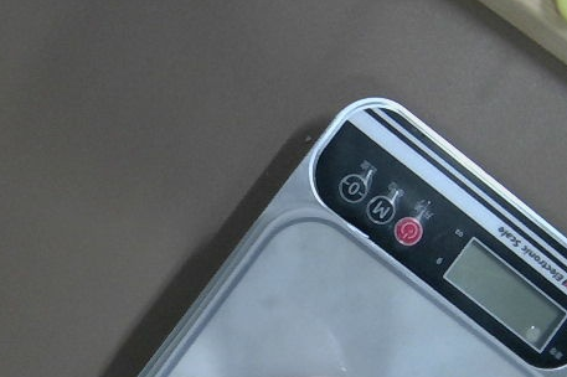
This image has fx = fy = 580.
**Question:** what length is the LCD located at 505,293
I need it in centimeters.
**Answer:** 5.3 cm

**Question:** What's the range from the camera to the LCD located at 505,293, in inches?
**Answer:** 9.5 in

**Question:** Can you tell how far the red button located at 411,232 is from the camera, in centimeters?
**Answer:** 23.8 cm

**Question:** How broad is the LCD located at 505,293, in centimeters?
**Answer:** 2.0 cm

